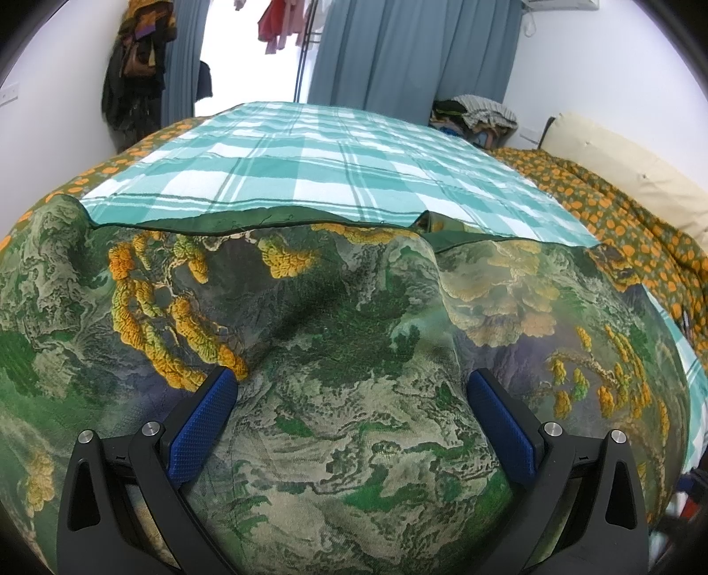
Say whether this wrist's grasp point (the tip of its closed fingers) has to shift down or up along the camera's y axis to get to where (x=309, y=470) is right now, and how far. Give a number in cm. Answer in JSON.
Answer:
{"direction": "down", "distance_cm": 2.1}

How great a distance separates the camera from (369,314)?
113 millimetres

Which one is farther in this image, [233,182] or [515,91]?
[515,91]

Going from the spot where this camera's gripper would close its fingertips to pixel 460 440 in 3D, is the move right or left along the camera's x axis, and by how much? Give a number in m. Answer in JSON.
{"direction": "right", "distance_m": 0.039}

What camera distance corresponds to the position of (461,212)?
0.366 meters

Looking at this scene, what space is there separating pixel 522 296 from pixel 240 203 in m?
0.269

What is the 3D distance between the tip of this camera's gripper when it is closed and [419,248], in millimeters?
68

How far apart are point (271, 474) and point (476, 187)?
24.47 inches

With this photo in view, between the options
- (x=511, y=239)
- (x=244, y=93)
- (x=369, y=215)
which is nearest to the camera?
(x=511, y=239)

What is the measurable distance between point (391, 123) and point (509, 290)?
1304 mm

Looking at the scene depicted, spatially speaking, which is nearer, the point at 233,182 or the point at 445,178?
the point at 233,182

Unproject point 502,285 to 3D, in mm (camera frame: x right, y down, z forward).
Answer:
(85, -6, 137)

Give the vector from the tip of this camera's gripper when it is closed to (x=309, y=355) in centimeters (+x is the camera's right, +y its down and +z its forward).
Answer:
(-1.7, -1.1, -2.5)

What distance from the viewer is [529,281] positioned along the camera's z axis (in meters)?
0.140

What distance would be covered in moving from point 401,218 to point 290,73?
8.269ft

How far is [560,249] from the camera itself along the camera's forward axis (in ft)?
0.577

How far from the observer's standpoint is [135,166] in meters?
0.319

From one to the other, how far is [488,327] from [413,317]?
0.138 feet

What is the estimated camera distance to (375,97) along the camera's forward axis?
1729mm

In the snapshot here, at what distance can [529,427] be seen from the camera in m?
0.063

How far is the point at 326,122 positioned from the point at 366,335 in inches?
36.24

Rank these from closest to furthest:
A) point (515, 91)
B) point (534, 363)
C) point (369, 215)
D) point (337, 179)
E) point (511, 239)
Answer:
point (534, 363) → point (511, 239) → point (369, 215) → point (337, 179) → point (515, 91)

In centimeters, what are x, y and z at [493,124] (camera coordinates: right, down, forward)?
(117.5, -141.0, 170.8)

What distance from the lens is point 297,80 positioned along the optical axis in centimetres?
177.6

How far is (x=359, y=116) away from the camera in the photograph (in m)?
1.079

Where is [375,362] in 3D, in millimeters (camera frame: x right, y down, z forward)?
(9, 26, 101)

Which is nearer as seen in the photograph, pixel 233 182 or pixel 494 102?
pixel 233 182
